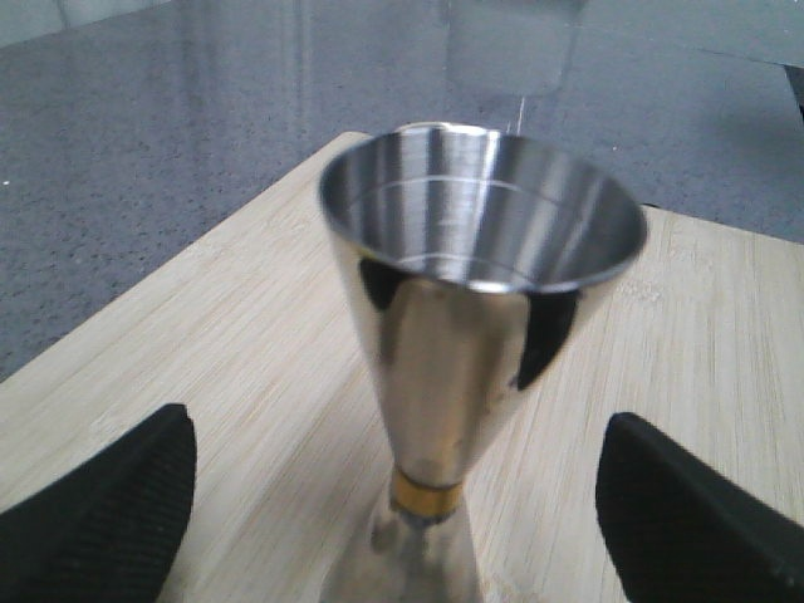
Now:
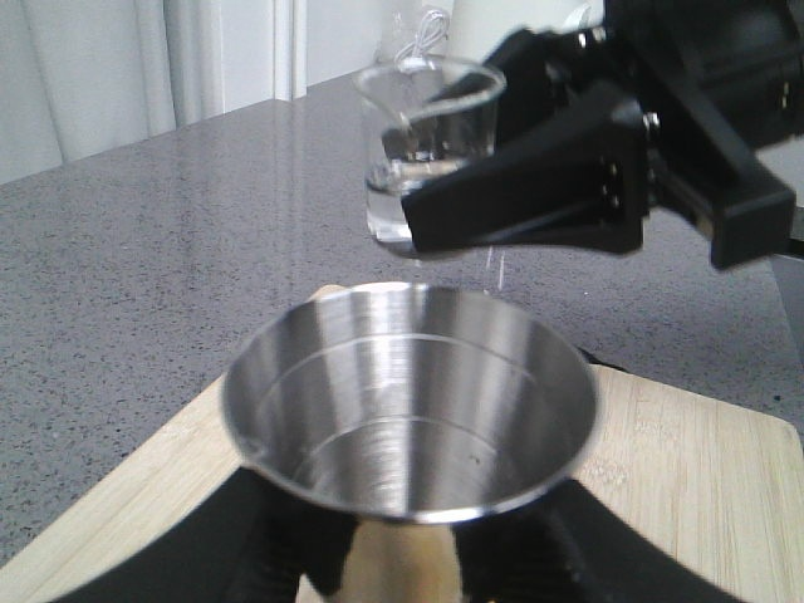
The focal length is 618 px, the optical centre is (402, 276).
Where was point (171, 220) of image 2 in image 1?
[180, 79]
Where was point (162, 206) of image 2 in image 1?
[170, 67]
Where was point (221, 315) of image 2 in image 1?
[238, 163]
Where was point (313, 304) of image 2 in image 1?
moved
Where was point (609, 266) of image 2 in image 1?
[638, 125]
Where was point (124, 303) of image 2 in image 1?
[139, 151]
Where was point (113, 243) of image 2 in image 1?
[122, 99]
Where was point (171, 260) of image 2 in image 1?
[183, 115]
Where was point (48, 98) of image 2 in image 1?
out of view
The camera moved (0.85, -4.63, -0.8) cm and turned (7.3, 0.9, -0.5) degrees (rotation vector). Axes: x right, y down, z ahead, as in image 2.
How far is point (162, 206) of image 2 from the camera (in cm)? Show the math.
Match in image 1: (170, 67)
Lens distortion: small
With the camera's turn undone = (170, 67) rotated by (-7.3, -0.9, 0.5) degrees = (168, 149)
Parallax in y = 149 − 206 = -57 px
Pixels from centre = 149 − 276 = -127 px
Depth = (focal length × move down − pixels from centre × move ahead) ÷ parallax = (618 × (-4.63) − (-127) × (-0.8)) ÷ (-57) = (-2861.34 − 101.6) ÷ (-57) = -2962.94 ÷ (-57) = 52.0 cm
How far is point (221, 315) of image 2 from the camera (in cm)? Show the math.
Match in image 1: (238, 163)
Lens distortion: small
With the camera's turn undone = (238, 163) rotated by (-7.3, -0.9, 0.5) degrees = (231, 241)
Parallax in y = 241 − 315 = -74 px
Pixels from centre = 241 − 276 = -35 px
Depth = (focal length × move down − pixels from centre × move ahead) ÷ parallax = (618 × (-4.63) − (-35) × (-0.8)) ÷ (-74) = (-2861.34 − 28) ÷ (-74) = -2889.34 ÷ (-74) = 39.0 cm
